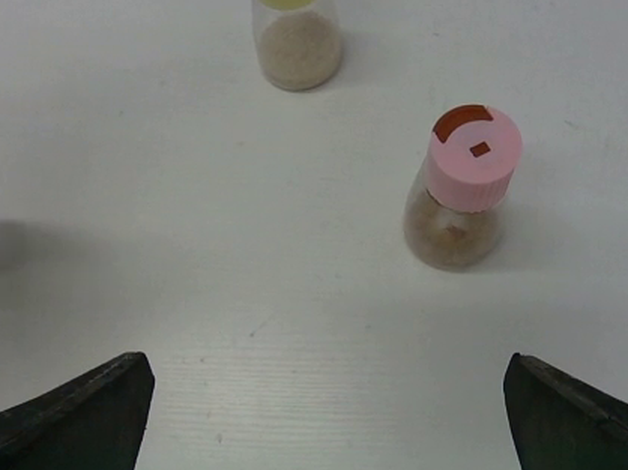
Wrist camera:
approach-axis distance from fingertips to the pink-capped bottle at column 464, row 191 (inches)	6
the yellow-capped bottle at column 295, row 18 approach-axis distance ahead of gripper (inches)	11
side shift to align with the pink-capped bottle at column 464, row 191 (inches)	3 to the right
